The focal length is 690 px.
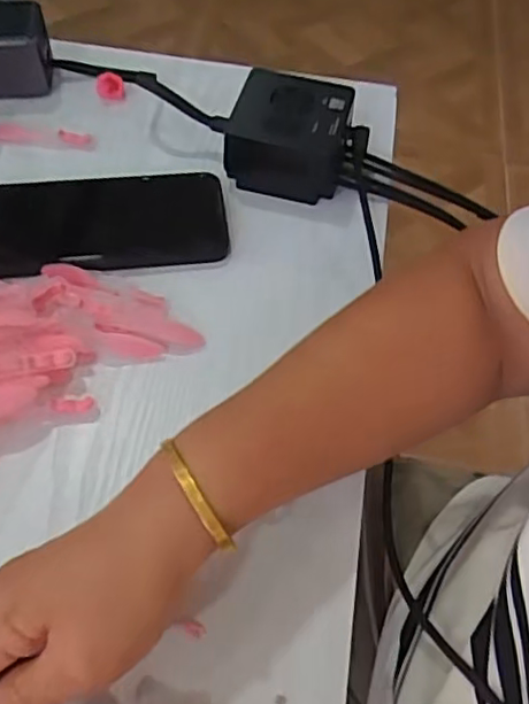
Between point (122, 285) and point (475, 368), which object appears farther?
point (122, 285)

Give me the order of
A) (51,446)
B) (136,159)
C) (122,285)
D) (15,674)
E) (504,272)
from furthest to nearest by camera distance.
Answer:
(136,159) → (122,285) → (51,446) → (504,272) → (15,674)

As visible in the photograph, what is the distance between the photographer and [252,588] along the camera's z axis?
34.2cm

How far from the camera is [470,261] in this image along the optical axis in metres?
0.34

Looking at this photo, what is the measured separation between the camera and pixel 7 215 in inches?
17.67

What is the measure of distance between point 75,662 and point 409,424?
0.17 metres

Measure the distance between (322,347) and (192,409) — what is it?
4.27 inches

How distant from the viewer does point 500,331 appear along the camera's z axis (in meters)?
0.33

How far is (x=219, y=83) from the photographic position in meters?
0.57

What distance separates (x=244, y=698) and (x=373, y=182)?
342 millimetres

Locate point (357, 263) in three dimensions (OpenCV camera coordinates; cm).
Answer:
(6.2, -5.9, 45.7)

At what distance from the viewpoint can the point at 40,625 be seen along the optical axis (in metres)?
0.25

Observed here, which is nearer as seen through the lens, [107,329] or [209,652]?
[209,652]

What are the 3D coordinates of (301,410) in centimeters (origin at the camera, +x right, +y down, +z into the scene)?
(1.6, 2.5, 30.0)

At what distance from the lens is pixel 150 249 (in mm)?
449

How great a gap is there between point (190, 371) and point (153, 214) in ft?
0.40

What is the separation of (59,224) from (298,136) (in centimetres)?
16.8

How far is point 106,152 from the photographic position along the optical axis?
0.50 m

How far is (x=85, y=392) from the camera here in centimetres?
39.6

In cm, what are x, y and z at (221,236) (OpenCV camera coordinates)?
(-2.9, -7.7, 45.6)

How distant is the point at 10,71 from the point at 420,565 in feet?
1.52

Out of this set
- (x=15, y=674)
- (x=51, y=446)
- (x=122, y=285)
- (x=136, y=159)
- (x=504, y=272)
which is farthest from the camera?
(x=136, y=159)

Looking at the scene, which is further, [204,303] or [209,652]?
[204,303]
